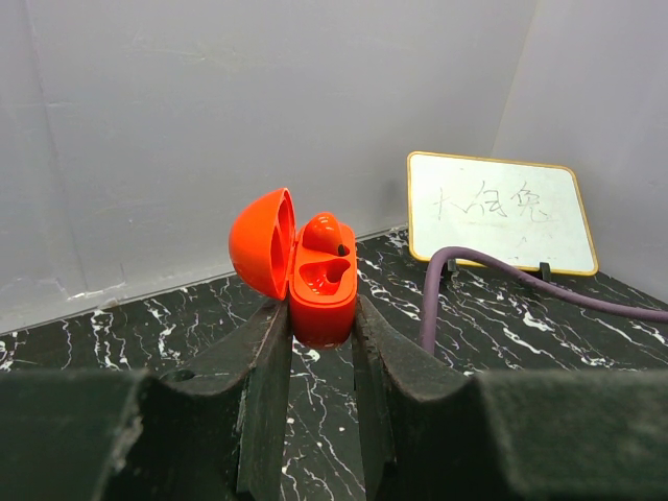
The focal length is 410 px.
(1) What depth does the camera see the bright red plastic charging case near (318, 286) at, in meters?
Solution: 0.127
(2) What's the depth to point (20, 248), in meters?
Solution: 0.454
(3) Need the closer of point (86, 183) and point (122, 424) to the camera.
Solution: point (122, 424)
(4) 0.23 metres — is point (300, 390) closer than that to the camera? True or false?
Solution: false
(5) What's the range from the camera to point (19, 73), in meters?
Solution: 0.390
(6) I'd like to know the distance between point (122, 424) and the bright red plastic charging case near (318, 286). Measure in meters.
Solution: 0.094
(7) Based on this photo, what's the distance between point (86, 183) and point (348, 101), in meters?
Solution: 0.378
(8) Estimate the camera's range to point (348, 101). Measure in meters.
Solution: 0.622
